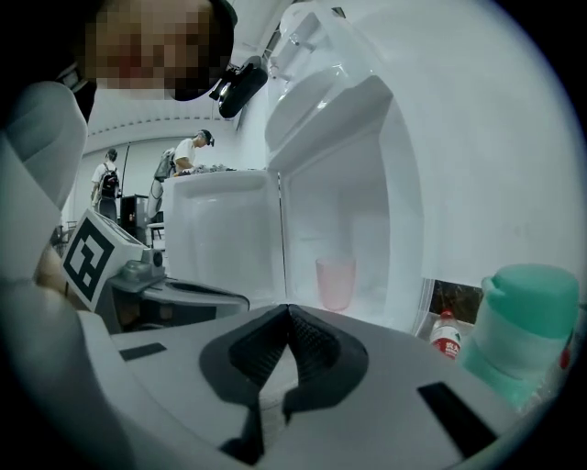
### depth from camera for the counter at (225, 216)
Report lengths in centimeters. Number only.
32.0

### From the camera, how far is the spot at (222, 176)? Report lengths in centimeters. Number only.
30.8

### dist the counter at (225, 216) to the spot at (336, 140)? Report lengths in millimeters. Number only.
287

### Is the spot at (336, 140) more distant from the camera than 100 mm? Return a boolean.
True

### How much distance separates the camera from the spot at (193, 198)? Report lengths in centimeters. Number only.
30.3

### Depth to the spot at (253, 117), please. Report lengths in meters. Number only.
1.629

